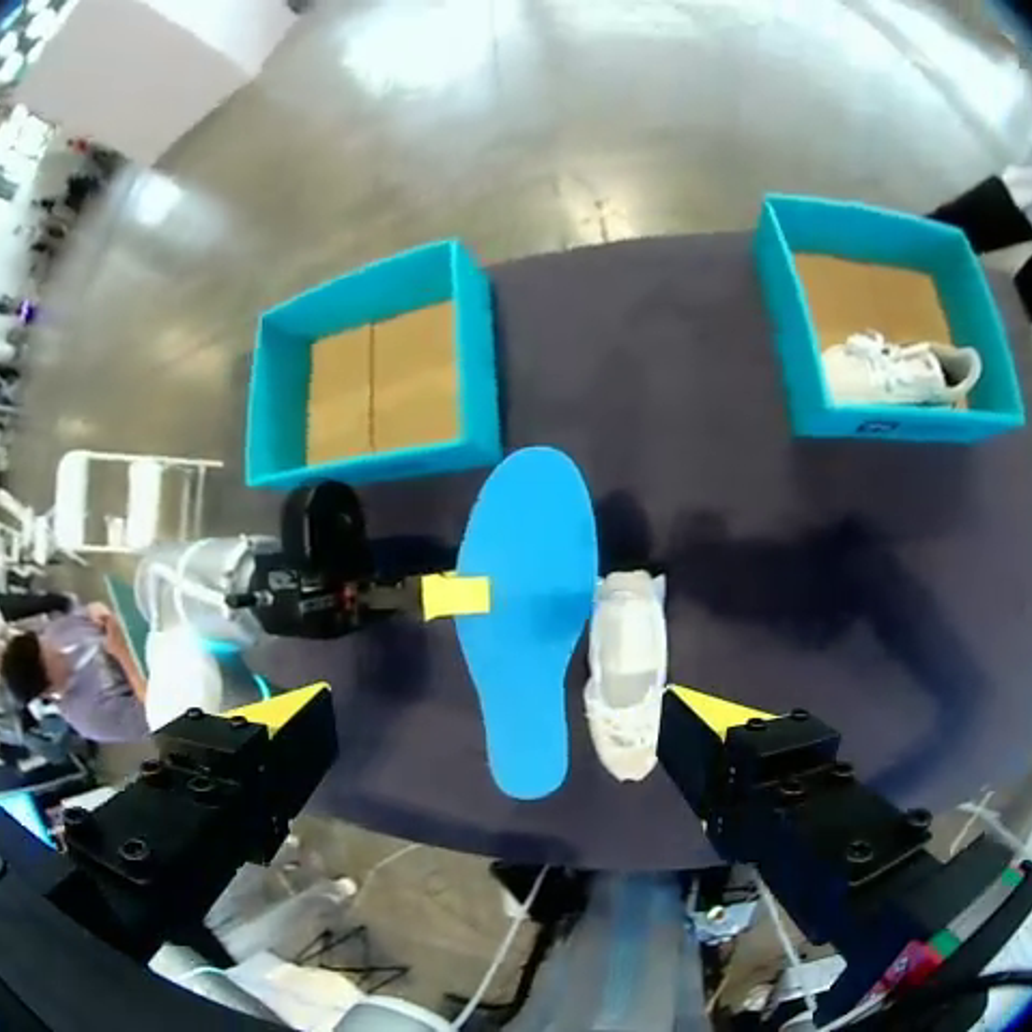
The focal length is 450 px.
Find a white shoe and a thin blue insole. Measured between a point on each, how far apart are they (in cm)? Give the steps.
White shoe: at (628, 643), depth ≈ 50.9 cm
Thin blue insole: at (534, 532), depth ≈ 27.4 cm
Offset in the image plane ≈ 18.8 cm
Depth offset = 50.9 − 27.4 = 23.5 cm
Straight-line distance = √(offset in the image plane² + depth offset²) = √(18.8² + 23.5²) = 30.1 cm
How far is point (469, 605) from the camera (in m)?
0.276
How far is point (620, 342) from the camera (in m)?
0.584
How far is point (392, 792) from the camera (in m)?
0.686
